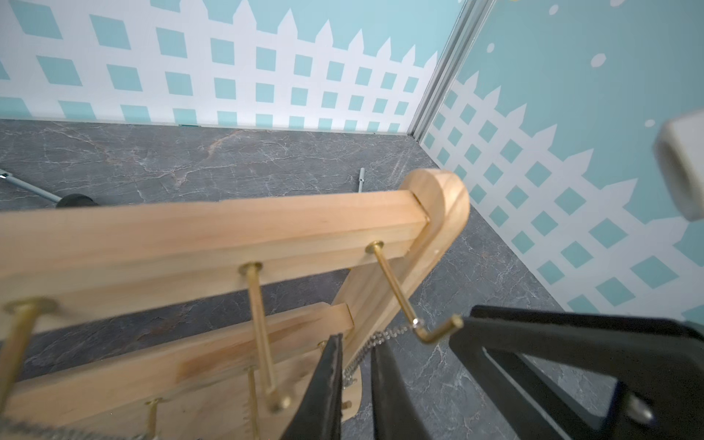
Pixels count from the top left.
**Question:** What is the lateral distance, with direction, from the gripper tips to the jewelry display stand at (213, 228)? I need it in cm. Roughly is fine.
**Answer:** 3 cm to the left

